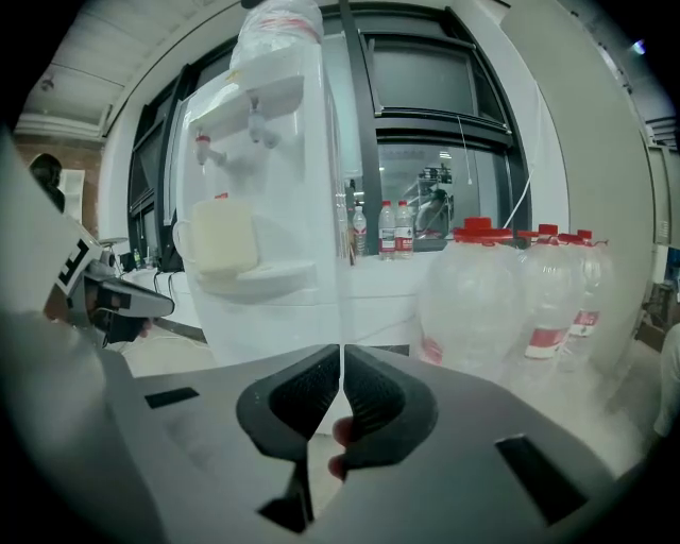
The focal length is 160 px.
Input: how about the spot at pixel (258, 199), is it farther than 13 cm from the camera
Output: Yes.
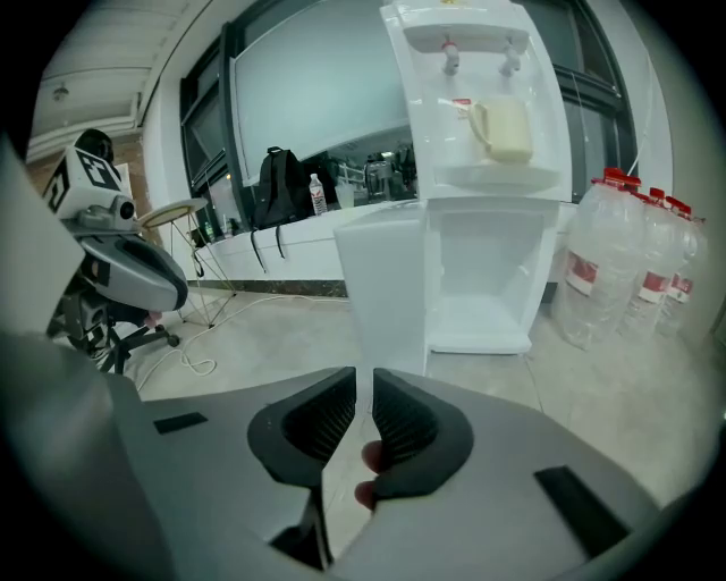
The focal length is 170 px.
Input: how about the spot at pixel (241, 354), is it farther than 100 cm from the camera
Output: No.
